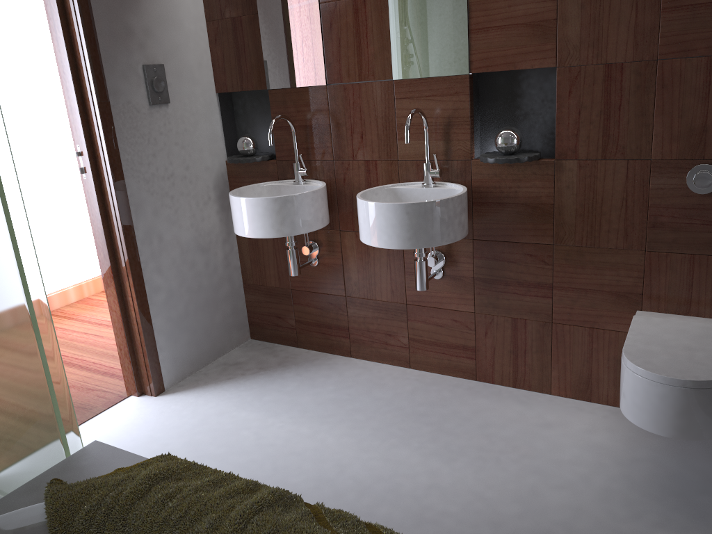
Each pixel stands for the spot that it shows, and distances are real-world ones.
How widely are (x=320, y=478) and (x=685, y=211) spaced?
1.52 m

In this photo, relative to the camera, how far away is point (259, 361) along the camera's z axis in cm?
303

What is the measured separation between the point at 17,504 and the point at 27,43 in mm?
3254

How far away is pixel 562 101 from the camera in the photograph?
7.06 feet

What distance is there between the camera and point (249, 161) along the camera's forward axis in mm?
2832

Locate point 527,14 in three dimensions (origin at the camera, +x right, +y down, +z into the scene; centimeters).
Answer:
(59, -87, 213)

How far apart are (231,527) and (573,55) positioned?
181 centimetres

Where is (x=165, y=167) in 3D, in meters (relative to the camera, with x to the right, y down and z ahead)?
(-0.83, -0.44, 2.70)

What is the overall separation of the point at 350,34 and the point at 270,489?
1.85 m

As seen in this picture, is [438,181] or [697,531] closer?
[697,531]

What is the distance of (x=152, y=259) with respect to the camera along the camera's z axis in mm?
2682

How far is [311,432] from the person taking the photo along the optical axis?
7.83 ft

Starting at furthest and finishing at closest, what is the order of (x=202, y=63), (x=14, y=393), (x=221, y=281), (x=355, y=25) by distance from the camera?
(x=221, y=281), (x=202, y=63), (x=355, y=25), (x=14, y=393)

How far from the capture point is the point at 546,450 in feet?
7.08

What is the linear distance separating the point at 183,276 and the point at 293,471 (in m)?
1.12

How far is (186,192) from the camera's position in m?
2.82

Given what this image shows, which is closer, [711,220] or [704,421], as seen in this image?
[704,421]

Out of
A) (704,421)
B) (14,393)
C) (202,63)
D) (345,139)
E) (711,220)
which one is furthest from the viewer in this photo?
(202,63)

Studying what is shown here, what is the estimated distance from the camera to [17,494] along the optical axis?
1.41 metres

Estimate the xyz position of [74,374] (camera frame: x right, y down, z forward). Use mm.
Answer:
(-1393, 531, 3046)

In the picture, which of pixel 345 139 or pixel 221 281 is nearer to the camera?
pixel 345 139

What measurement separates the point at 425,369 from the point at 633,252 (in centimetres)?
104

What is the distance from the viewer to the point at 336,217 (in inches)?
110
